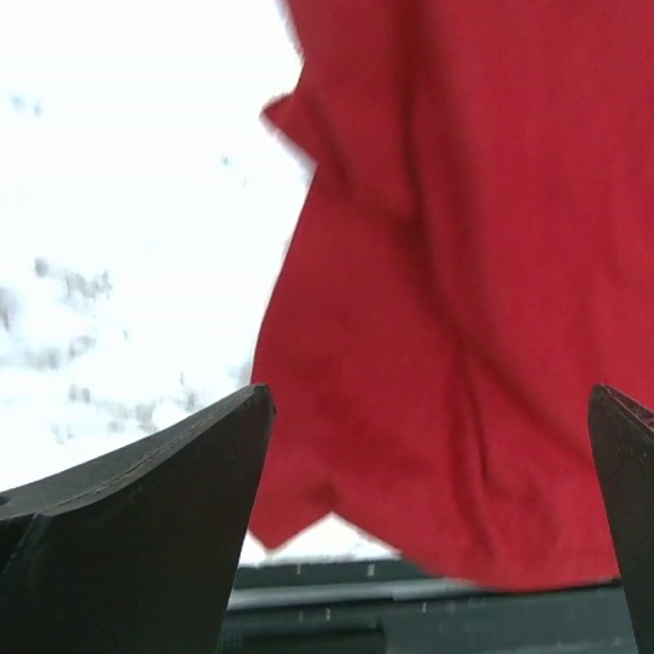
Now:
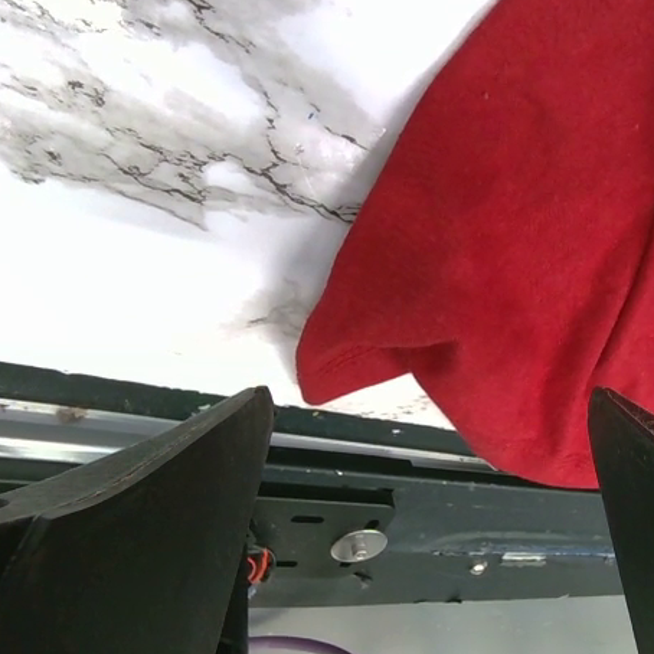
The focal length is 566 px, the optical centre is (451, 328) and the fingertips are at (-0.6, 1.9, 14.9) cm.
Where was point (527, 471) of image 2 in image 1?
[483, 576]
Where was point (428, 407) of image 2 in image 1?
[369, 539]
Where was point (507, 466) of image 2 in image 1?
[459, 573]
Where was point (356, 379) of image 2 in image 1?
[292, 522]
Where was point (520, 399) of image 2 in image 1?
[432, 512]
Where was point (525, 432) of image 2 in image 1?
[456, 540]
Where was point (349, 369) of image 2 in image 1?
[281, 515]
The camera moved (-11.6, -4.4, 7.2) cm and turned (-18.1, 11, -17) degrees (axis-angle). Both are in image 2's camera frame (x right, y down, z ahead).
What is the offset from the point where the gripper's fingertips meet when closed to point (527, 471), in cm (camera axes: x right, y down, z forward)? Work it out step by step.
In image 1: (483, 576)
Lens distortion: small
Without the rotation = (483, 576) rotated by (18.1, -11, 17) degrees = (332, 370)
Parallax in x = 332 − 527 = -195 px
Pixels from centre = 332 − 451 = -119 px
Depth = (focal length × move right − pixels from centre × move ahead) ÷ parallax = (566 × (-11.6) − (-119) × 7.2) ÷ (-195) = (-6565.6 − (-856.8)) ÷ (-195) = -5708.8 ÷ (-195) = 29.3 cm
Right of the camera = (x − centre x) × depth ÷ focal length = (527 − 451) × 29.3 ÷ 566 = 3.9 cm
Down from the camera = (y − centre y) × depth ÷ focal length = (471 − 328) × 29.3 ÷ 566 = 7.4 cm
From the fingertips = (right, down, depth) − fingertips = (3.9, 7.4, 29.3) − (-0.6, 1.9, 14.9) = (4.5, 5.5, 14.4) cm
Would the fingertips close on that exact spot? no
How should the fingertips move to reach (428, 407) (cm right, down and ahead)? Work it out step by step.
In image 1: (369, 539)
Lens distortion: small
Without the rotation = (369, 539) rotated by (18.1, -11, 17) degrees = (229, 311)
Parallax in x = 229 − 428 = -199 px
Pixels from centre = 229 − 451 = -222 px
Depth = (focal length × move right − pixels from centre × move ahead) ÷ parallax = (566 × (-11.6) − (-222) × 7.2) ÷ (-199) = (-6565.6 − (-1598.4)) ÷ (-199) = -4967.2 ÷ (-199) = 25.0 cm
Right of the camera = (x − centre x) × depth ÷ focal length = (428 − 451) × 25.0 ÷ 566 = -1.0 cm
Down from the camera = (y − centre y) × depth ÷ focal length = (407 − 328) × 25.0 ÷ 566 = 3.5 cm
From the fingertips = (right, down, depth) − fingertips = (-1.0, 3.5, 25.0) − (-0.6, 1.9, 14.9) = (-0.4, 1.6, 10.1) cm
Would the fingertips close on that exact spot? no
